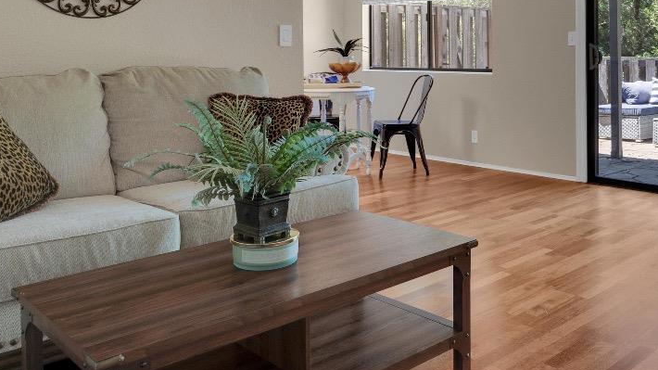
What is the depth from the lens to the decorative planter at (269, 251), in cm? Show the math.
Edge pixels: (232, 257), (299, 245)
Actual size parallel to the image plane ≈ 19.7 cm
Apparent size = √((299 − 232)² + (257 − 245)²) = 68 px
Focal length ≈ 680 px
Depth = focal length × actual size / apparent size = 680 × 19.7 / 68 = 197.0 cm
